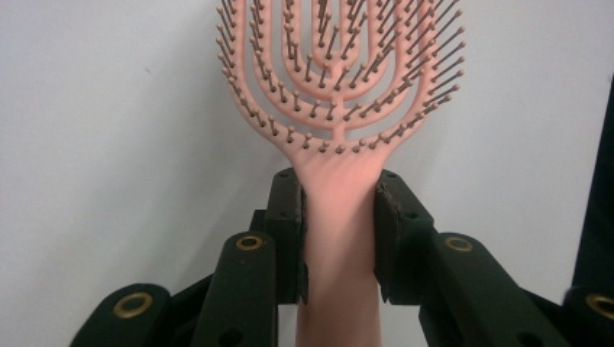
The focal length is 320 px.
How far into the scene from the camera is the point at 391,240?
7.6cm

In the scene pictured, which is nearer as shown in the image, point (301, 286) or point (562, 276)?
point (301, 286)

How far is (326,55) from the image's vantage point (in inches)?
3.16

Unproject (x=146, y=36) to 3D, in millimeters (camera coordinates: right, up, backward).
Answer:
(-85, 73, -166)

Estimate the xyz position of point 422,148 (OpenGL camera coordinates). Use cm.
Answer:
(5.7, 1.3, -15.7)

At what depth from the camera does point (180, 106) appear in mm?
155

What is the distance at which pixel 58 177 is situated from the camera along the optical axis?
14.2 centimetres

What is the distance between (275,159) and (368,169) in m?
0.071

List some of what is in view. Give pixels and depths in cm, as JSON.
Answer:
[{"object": "pink hairbrush", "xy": [341, 109], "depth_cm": 8.2}]

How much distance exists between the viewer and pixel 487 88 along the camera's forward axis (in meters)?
0.169

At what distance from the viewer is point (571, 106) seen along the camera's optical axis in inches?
6.63

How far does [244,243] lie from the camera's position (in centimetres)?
7.2

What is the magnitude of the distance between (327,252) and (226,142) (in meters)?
0.088

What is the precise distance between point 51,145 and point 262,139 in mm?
98

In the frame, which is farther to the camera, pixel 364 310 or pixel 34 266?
pixel 34 266

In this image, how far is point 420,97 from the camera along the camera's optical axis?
0.085 metres

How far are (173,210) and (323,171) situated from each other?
0.086 m

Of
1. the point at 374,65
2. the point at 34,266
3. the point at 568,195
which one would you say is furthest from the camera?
the point at 568,195
